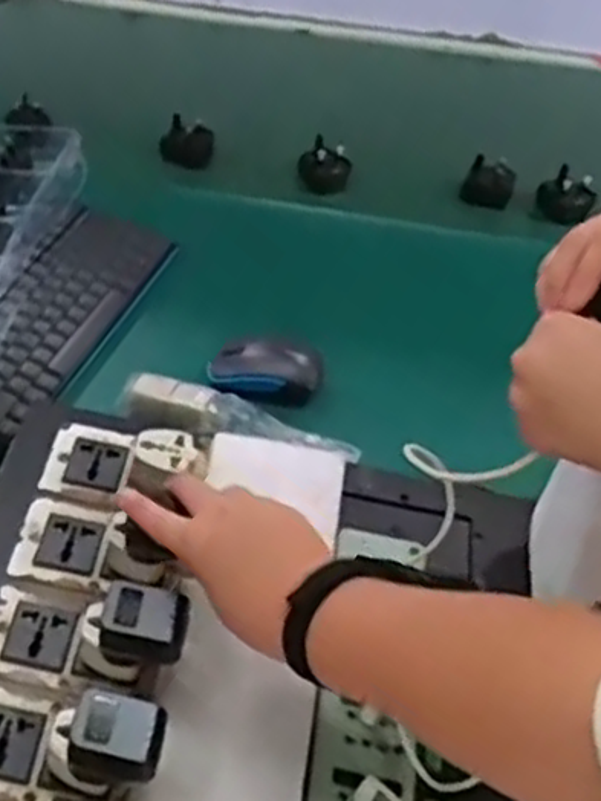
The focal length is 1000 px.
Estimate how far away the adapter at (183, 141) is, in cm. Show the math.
Endpoints: (161, 136), (210, 159)
True size ~ 5.9 cm
Size in pixels = sqrt((210 - 161)**2 + (159 - 136)**2) = 54 px
Distance = focal length * true size / size in pixels = 1000 * 5.9 / 54 = 109.3 cm
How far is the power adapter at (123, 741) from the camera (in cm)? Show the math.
Endpoints: (70, 728), (161, 750)
True size ~ 4.9 cm
Size in pixels = sqrt((161 - 70)**2 + (750 - 728)**2) = 94 px
Distance = focal length * true size / size in pixels = 1000 * 4.9 / 94 = 52.1 cm
